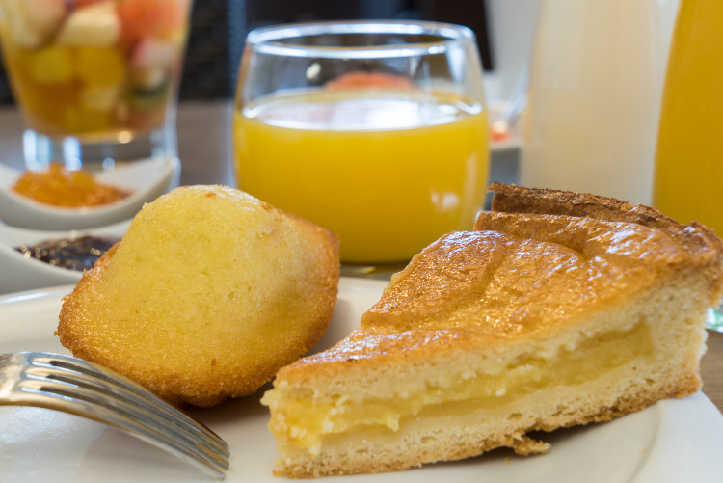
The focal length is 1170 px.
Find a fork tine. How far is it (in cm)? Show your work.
Pixel: (128, 427)
Edge pixels: (26, 390), (227, 468)
Size in the image = sqrt((227 - 26)**2 + (468 - 390)**2) = 216 px
True size ~ 4.4 cm
Distance = focal length * true size / size in the image = 1170 * 4.4 / 216 = 23.8 cm
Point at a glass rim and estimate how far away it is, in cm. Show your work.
Pixel: (396, 49)
Edge pixels: (246, 40), (473, 36)
Size in the image = sqrt((473 - 246)**2 + (40 - 36)**2) = 227 px
True size ~ 7.4 cm
Distance = focal length * true size / size in the image = 1170 * 7.4 / 227 = 38.1 cm
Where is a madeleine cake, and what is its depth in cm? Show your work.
Pixel: (204, 296)
Edge pixels: (58, 335), (337, 259)
Size in the image = sqrt((337 - 58)**2 + (335 - 259)**2) = 289 px
True size ~ 6.8 cm
Distance = focal length * true size / size in the image = 1170 * 6.8 / 289 = 27.5 cm
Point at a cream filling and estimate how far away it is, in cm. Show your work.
Pixel: (454, 392)
Edge pixels: (272, 430), (651, 346)
Size in the image = sqrt((651 - 272)**2 + (430 - 346)**2) = 388 px
True size ~ 8.3 cm
Distance = focal length * true size / size in the image = 1170 * 8.3 / 388 = 25.0 cm
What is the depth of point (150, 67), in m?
0.466
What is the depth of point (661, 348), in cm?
25.2
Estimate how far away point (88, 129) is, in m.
0.462
